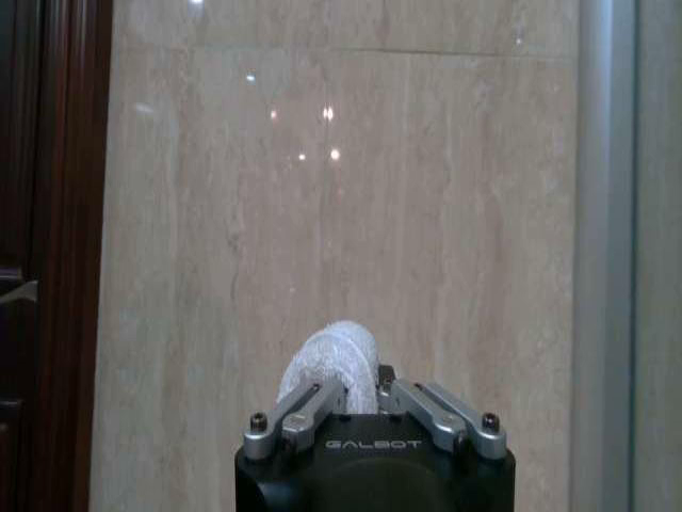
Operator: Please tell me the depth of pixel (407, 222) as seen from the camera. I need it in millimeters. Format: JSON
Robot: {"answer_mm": 340}
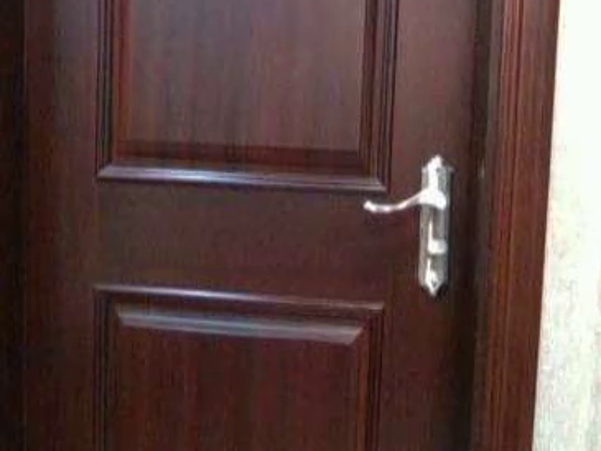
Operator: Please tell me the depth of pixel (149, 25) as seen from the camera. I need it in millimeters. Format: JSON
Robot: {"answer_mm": 802}
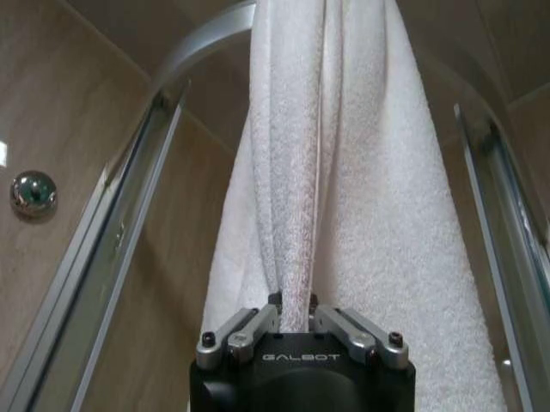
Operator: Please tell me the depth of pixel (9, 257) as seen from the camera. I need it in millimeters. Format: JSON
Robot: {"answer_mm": 629}
